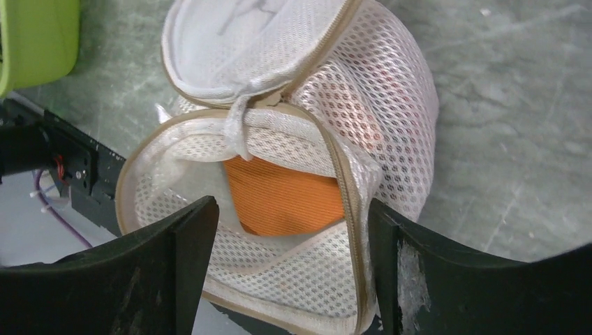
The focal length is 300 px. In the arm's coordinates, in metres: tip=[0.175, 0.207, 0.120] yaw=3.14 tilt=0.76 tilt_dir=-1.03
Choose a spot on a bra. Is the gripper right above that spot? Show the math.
Bra: at (283, 196)
Spot straight below the gripper: (320, 183)
Error right in the image ≈ -0.026 m
Error up in the image ≈ -0.012 m
Image right, in the arm's axes = (cos(yaw), sin(yaw)) = (cos(3.14), sin(3.14)) = (-1.000, 0.002)
Image up, in the arm's axes = (-sin(yaw), cos(yaw)) = (-0.002, -1.000)
Move = error right × image right + error up × image up = -0.026 × (-1.000, 0.002) + (-0.012) × (-0.002, -1.000) = (0.026, 0.012) m
Target = tip + move = (0.175, 0.207) + (0.026, 0.012) = (0.201, 0.219) m
Length of the move = √(0.026² + 0.012²) = 0.029 m
Lined up (within 0.02 m)? 0.029 ≥ 0.02, so no
